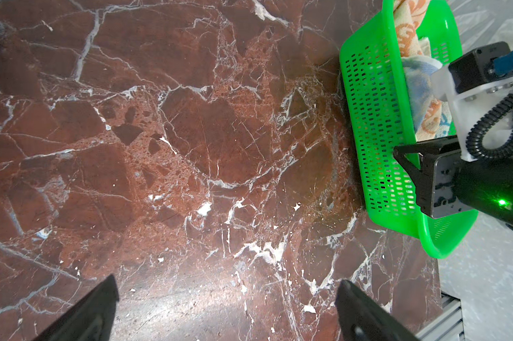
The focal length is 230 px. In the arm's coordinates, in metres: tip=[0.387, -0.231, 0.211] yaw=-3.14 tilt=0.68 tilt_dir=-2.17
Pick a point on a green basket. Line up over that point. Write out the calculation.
Green basket: pixel (370, 55)
Where the gripper would land: (155, 223)
Error right in the image: about 0.282 m
Error up in the image: about 0.217 m
Image right, in the arm's axes = (cos(yaw), sin(yaw)) = (cos(-3.14), sin(-3.14)) = (-1.000, -0.002)
Image up, in the arm's axes = (-sin(yaw), cos(yaw)) = (0.002, -1.000)
Move = error right * image right + error up * image up = 0.282 * (-1.000, -0.002) + 0.217 * (0.002, -1.000) = (-0.282, -0.218) m
Target = tip + move = (0.387, -0.231) + (-0.282, -0.218) = (0.105, -0.449) m
Distance to move = sqrt((-0.282)^2 + (-0.218)^2) = 0.356 m
Lined up to begin with (within 0.02 m)? 0.356 >= 0.02, so no
